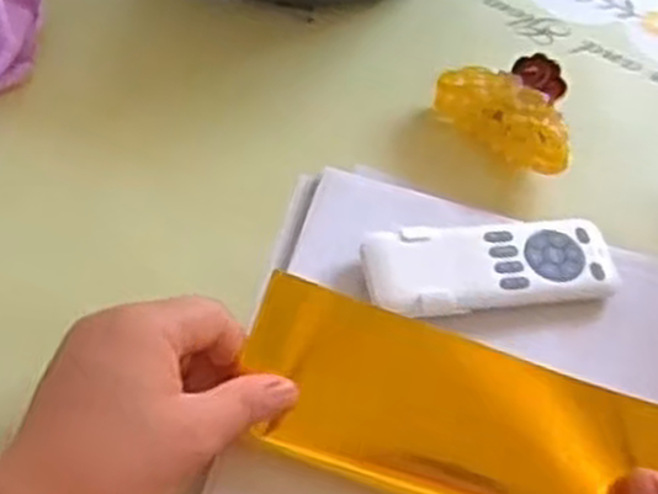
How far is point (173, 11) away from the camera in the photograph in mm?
599

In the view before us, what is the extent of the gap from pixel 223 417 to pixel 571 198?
255 mm

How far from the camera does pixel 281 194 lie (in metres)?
0.543

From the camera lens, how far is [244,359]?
0.424m

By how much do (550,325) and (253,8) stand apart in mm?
276

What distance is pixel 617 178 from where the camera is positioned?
1.827 feet

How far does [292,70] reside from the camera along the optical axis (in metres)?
0.582

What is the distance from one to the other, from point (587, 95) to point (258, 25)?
20.4 centimetres

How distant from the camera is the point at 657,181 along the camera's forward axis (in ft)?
1.834

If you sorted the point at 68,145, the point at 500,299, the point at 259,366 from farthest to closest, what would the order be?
the point at 68,145, the point at 500,299, the point at 259,366

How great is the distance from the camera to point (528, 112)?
532mm

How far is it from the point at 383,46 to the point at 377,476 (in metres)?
0.275

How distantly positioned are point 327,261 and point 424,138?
112mm

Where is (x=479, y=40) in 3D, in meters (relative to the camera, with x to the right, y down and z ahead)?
(0.093, -0.127, 0.599)

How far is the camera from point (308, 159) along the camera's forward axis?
554 millimetres

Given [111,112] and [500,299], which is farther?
[111,112]

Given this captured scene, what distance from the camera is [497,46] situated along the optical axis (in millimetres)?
598

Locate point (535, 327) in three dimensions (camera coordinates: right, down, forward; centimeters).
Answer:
(9.9, 3.8, 47.5)

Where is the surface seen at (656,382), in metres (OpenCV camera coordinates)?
(0.155, 0.064, 0.473)

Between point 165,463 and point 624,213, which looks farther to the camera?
point 624,213

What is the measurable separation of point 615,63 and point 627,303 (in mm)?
185

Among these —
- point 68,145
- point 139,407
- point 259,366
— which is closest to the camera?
point 139,407
